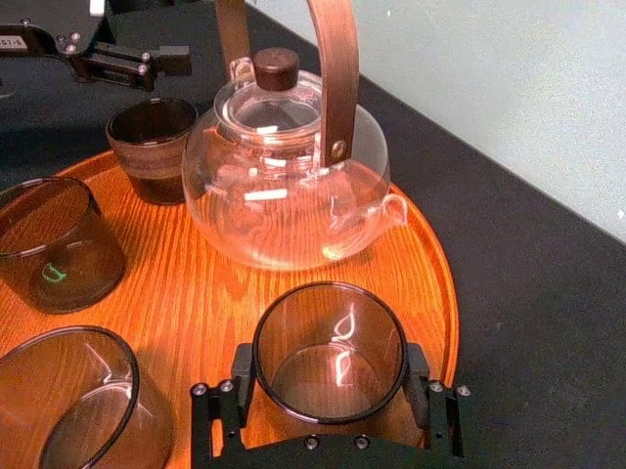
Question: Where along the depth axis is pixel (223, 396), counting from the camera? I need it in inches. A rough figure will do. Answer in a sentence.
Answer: Pixel (223, 396) appears at a camera distance of 6 in.

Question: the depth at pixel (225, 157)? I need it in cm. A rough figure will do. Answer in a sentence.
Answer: Pixel (225, 157) lies at roughly 23 cm from the camera.

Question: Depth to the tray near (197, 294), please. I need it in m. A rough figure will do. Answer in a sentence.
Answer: The distance between the lens and the tray near (197, 294) is 0.26 m.

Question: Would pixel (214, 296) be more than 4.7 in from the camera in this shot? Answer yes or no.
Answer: yes

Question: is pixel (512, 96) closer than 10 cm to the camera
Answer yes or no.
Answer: no

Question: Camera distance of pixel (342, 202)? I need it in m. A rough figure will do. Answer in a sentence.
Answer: Pixel (342, 202) has a depth from the camera of 0.22 m.

